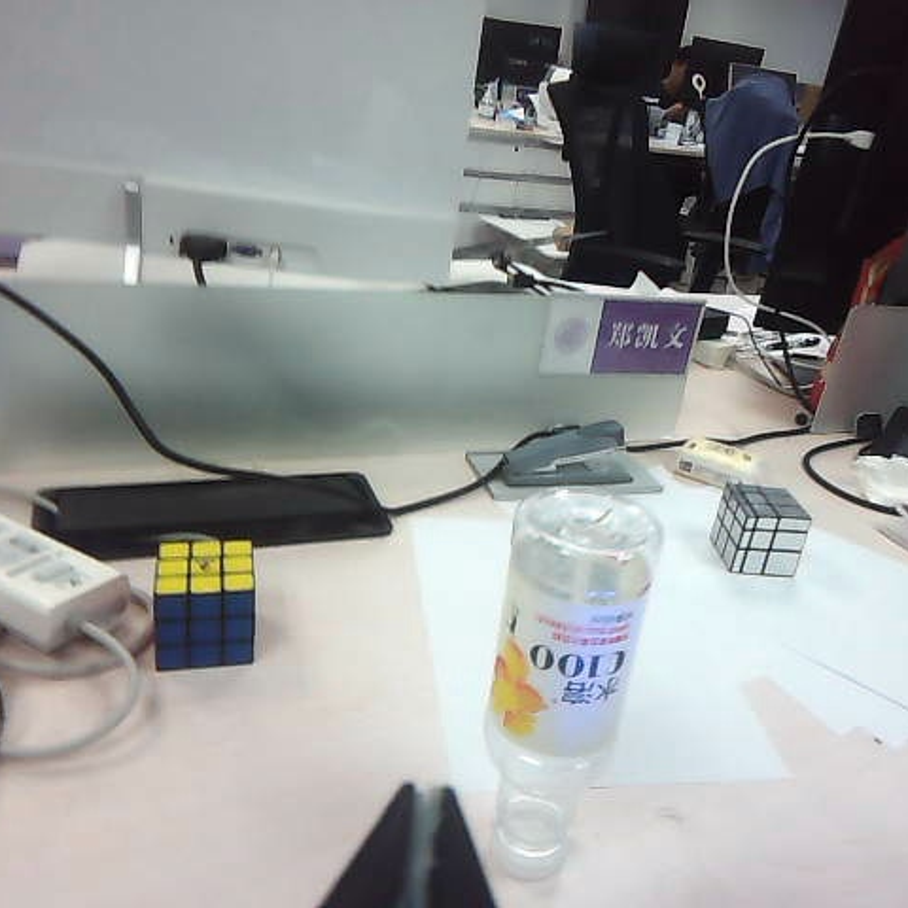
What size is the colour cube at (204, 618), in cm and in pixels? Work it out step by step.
Real size ~ 7.8 cm
Endpoints: (204, 541), (204, 666)
Apparent size = 666 - 541 = 125 px
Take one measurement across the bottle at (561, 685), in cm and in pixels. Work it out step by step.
Real size ~ 5.9 cm
Endpoints: (494, 676), (625, 695)
Apparent size = sqrt((625 - 494)**2 + (695 - 676)**2) = 132 px
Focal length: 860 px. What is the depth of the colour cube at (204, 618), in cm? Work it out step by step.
Distance = focal length * real size / apparent size = 860 * 7.8 / 125 = 53.7 cm
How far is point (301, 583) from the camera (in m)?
0.632
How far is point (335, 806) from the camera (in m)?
0.457
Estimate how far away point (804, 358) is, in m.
1.245
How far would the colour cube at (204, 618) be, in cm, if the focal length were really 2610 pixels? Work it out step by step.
Distance = focal length * real size / apparent size = 2610 * 7.8 / 125 = 162.9 cm
